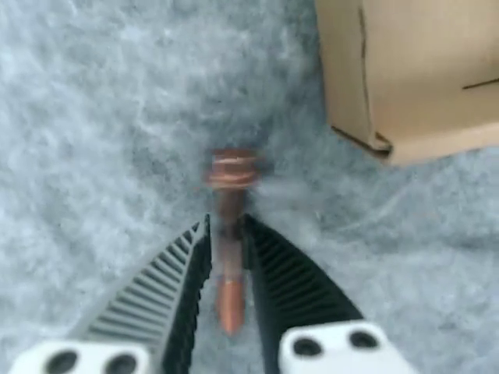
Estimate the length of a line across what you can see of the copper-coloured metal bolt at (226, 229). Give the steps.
Physical size ≈ 6.5 cm
Edge pixels: (219, 318), (234, 148)
Apparent size = √((234 - 219)² + (318 - 148)²) = 171 px
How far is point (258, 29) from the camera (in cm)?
11.6
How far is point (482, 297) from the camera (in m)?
0.149
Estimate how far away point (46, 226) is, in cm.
13.0
